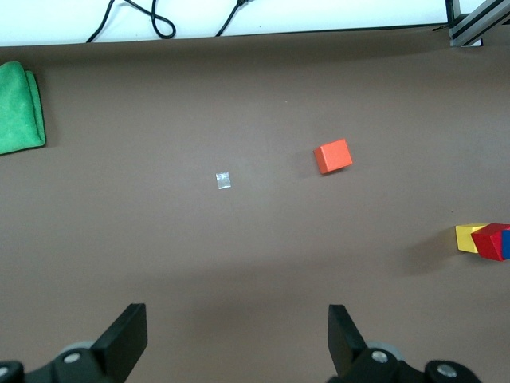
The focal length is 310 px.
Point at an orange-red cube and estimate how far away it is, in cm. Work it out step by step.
Position in the image: (331, 155)
Endpoints: (316, 162), (349, 151)
Span in the image = √((349 − 316)² + (162 − 151)²) = 35 px
Physical span ≈ 6.3 cm
Distance from the camera = focal length × physical span ÷ span in the image = 310 × 6.3 ÷ 35 = 55.8 cm
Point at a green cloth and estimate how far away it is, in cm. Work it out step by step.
Position in the image: (18, 108)
Endpoints: (23, 68), (23, 150)
Span in the image = 150 − 68 = 82 px
Physical span ≈ 15.2 cm
Distance from the camera = focal length × physical span ÷ span in the image = 310 × 15.2 ÷ 82 = 57.5 cm
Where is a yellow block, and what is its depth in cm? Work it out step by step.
Position in the image: (468, 238)
Endpoints: (471, 224), (471, 252)
Span in the image = 252 − 224 = 28 px
Physical span ≈ 5.4 cm
Distance from the camera = focal length × physical span ÷ span in the image = 310 × 5.4 ÷ 28 = 59.8 cm
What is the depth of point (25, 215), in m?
0.566
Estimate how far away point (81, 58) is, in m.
0.584
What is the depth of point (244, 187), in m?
0.596
